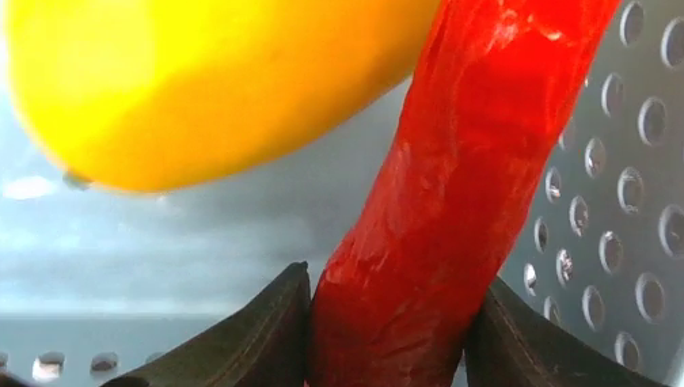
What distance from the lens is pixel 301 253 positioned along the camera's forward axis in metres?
0.15

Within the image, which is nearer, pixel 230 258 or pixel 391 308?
pixel 391 308

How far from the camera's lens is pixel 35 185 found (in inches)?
5.46

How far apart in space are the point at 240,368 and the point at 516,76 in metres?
0.06

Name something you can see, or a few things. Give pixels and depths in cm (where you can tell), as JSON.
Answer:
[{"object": "red chilli", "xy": [483, 126], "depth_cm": 8.5}, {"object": "yellow fruit", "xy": [227, 3]}]

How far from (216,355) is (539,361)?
47 mm

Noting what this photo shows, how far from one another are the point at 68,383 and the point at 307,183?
0.277ft

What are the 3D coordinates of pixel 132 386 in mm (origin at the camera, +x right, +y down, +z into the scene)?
(-26, 24, 75)

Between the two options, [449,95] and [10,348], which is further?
[10,348]

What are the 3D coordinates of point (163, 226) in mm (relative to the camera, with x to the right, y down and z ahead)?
(-43, 8, 147)

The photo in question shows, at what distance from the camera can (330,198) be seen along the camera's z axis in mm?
147

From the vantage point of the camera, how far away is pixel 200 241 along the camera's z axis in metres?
0.15

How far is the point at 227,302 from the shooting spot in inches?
6.33

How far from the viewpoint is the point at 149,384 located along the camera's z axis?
7.6 cm

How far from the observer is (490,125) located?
0.279ft

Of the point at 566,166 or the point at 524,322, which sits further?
the point at 566,166

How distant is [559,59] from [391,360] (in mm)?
63

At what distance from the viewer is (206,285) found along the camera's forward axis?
0.519 feet
